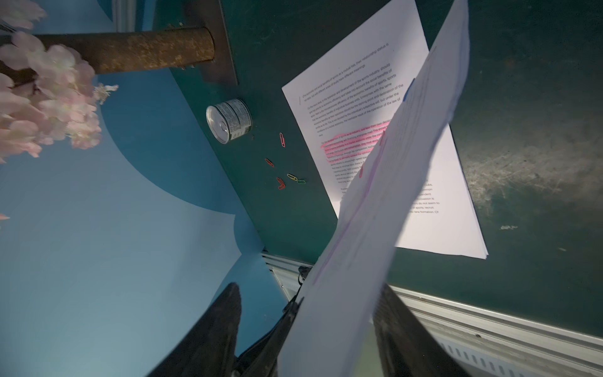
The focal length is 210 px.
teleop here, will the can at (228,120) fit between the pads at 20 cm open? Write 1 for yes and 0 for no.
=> 1
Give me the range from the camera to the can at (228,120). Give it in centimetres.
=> Roughly 41.9 cm from the viewpoint.
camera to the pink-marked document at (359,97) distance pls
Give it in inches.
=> Depth: 11.1 in.
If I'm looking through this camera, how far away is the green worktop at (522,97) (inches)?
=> It's about 7.3 in away.
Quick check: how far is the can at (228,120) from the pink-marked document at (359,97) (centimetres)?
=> Just about 26.1 cm.
